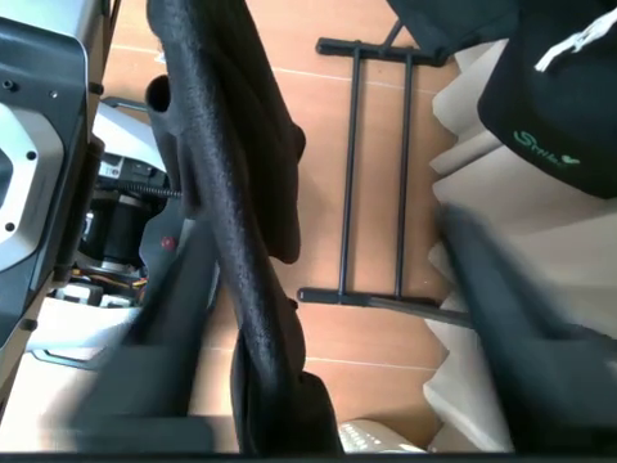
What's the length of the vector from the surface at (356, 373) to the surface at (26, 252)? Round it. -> About 96 cm, straight-line.
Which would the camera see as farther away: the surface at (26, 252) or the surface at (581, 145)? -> The surface at (581, 145) is further.
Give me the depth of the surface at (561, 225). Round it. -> It's 69 cm away.
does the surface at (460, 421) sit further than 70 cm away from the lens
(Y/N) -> Y
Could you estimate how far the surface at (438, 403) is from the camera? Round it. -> Roughly 110 cm from the viewpoint.
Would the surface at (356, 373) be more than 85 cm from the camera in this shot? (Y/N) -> Y
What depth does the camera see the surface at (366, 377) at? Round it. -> Somewhere near 114 cm.
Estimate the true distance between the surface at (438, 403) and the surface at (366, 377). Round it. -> It comes to 20 cm.
